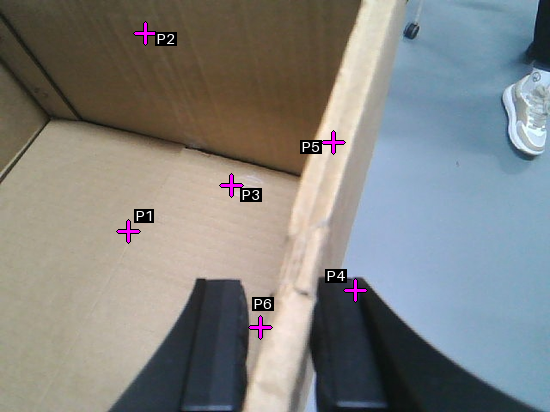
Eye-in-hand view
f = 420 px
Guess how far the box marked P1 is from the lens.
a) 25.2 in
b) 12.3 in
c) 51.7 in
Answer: b)
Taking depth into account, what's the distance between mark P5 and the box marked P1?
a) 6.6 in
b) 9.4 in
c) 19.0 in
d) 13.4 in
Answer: b)
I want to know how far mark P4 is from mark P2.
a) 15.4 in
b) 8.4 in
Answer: b)
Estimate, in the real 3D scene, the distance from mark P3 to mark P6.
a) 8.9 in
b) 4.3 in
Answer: b)
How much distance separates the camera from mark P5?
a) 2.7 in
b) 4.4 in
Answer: b)
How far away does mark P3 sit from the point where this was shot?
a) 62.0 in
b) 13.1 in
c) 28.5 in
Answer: b)
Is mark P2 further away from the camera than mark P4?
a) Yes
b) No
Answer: a)
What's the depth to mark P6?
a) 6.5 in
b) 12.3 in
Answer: b)
